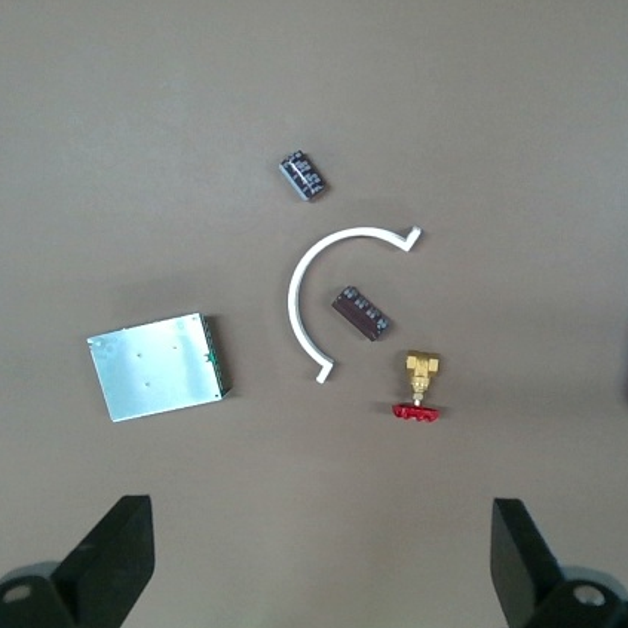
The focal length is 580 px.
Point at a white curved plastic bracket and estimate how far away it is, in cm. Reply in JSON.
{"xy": [404, 242], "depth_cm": 60.9}
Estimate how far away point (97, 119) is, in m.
0.623
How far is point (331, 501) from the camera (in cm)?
67.9
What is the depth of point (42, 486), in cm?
69.0
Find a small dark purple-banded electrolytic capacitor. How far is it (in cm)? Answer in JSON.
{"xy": [351, 305], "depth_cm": 62.3}
